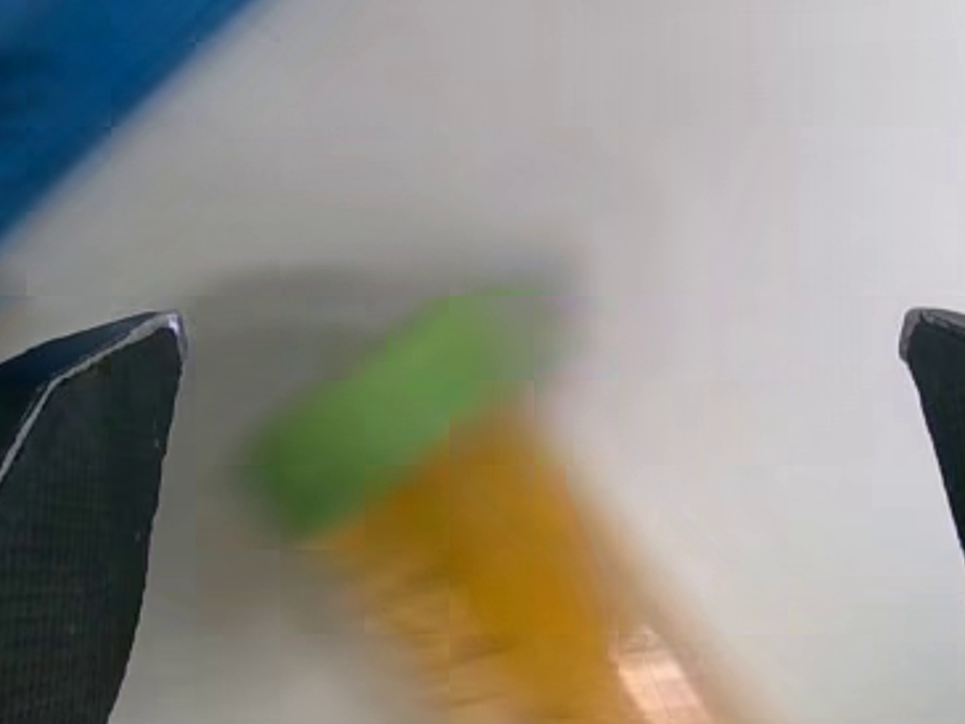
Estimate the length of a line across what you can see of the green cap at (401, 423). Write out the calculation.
True span ≈ 1.2 cm
Edges: (358, 365), (426, 456)
Span in the image = √((426 − 358)² + (456 − 365)²) = 114 px
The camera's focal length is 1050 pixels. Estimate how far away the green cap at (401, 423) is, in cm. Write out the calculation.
Depth = focal length × true span ÷ span in the image = 1050 × 1.2 ÷ 114 = 11.1 cm
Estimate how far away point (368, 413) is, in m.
0.109
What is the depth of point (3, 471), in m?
0.066
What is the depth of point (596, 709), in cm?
12.6
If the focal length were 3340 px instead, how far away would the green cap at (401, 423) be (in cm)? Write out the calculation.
Depth = focal length × true span ÷ span in the image = 3340 × 1.2 ÷ 114 = 35.2 cm
